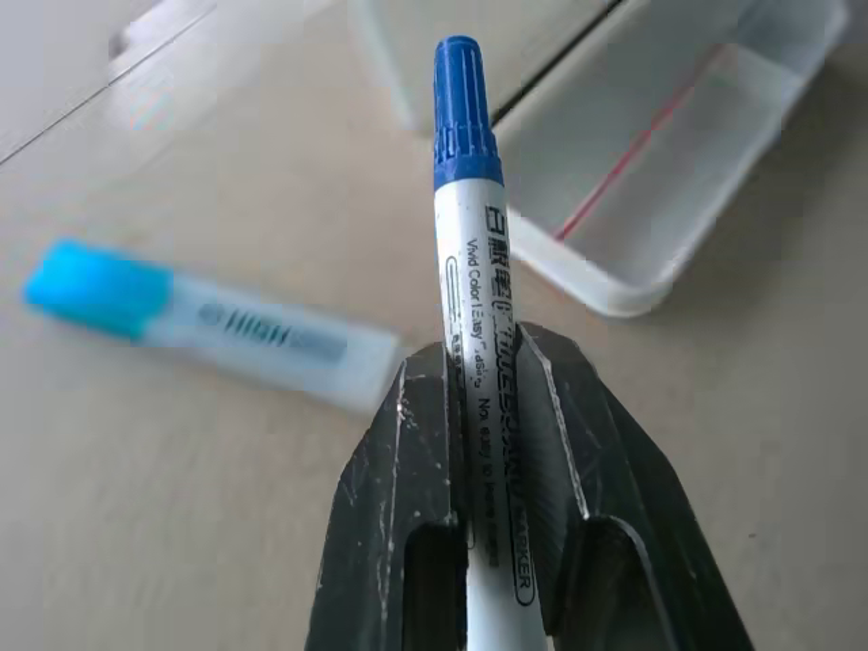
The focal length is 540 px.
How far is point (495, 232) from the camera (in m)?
0.098
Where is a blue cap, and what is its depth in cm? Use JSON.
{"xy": [101, 290], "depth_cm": 15.1}
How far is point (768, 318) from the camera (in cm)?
17.4
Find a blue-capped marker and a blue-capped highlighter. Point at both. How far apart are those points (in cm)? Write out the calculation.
Blue-capped marker: pixel (505, 617), depth ≈ 7.9 cm
Blue-capped highlighter: pixel (290, 346), depth ≈ 15.1 cm
Gap in the image plane ≈ 6.4 cm
Depth gap = 15.1 - 7.9 = 7.2 cm
Straight-line distance = √(gap in the image plane² + depth gap²) = √(6.4² + 7.2²) = 9.6 cm
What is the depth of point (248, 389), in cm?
14.7
